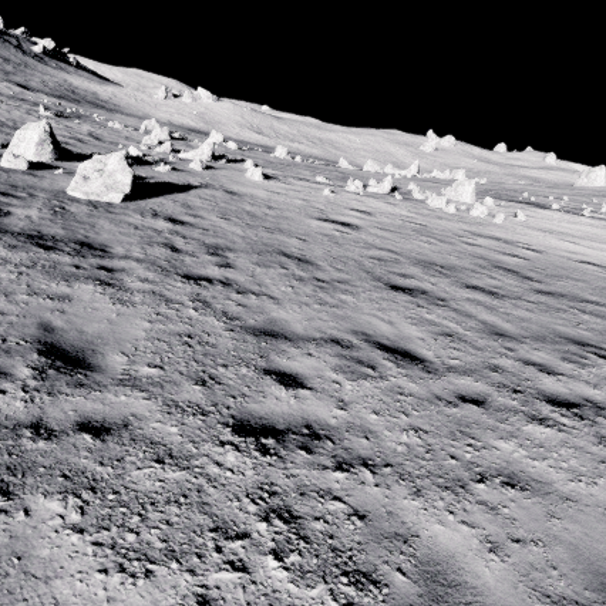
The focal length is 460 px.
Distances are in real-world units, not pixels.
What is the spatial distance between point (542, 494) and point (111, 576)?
3588 mm

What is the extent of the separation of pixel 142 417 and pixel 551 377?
18.4ft

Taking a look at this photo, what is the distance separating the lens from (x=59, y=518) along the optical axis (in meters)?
3.11

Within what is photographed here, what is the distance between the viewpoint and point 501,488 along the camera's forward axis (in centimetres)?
408

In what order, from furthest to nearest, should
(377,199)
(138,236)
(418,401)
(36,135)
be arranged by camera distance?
1. (377,199)
2. (36,135)
3. (138,236)
4. (418,401)

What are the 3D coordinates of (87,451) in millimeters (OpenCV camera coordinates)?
(-1689, 1170, 3707)

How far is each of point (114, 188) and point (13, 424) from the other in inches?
390

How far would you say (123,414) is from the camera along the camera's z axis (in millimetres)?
4197

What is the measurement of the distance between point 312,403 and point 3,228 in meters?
7.00

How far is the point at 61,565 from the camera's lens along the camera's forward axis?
9.23 feet

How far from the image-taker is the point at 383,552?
10.6ft

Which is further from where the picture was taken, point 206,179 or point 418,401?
point 206,179

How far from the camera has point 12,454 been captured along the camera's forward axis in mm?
3552

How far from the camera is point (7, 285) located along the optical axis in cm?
629

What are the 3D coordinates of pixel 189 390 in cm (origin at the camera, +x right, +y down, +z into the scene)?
(-114, 89, 472)

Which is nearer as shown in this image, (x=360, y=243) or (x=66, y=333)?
(x=66, y=333)

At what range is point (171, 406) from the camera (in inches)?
174

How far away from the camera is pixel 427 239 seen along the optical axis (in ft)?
47.3

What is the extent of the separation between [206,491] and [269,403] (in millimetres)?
1345

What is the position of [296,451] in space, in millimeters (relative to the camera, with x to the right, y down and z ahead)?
(-46, 1328, 4109)

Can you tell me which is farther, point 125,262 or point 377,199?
point 377,199

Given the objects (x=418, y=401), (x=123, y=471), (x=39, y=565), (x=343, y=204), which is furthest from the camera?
(x=343, y=204)

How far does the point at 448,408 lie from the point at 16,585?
166 inches
